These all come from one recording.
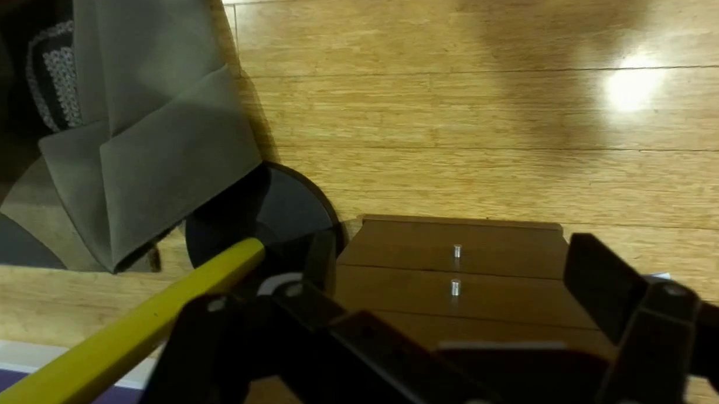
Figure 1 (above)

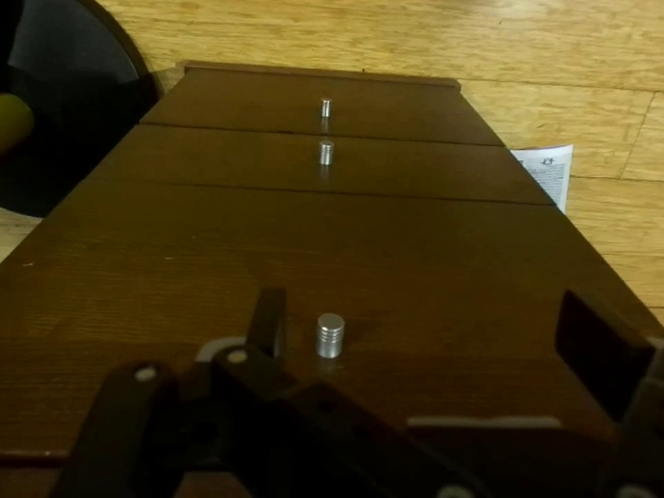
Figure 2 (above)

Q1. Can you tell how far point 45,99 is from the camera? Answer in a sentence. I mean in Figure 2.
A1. The distance from the camera to point 45,99 is 66.5cm.

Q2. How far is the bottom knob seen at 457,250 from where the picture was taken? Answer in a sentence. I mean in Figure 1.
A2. The camera is separated from the bottom knob seen at 457,250 by 63.7cm.

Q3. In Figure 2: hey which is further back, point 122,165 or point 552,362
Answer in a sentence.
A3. Depth comparison of point 122,165 and point 552,362: the farther is point 122,165.

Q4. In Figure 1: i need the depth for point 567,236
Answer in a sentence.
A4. The z-distance from the camera to point 567,236 is 79.4cm.

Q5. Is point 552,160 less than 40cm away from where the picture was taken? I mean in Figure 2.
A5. no

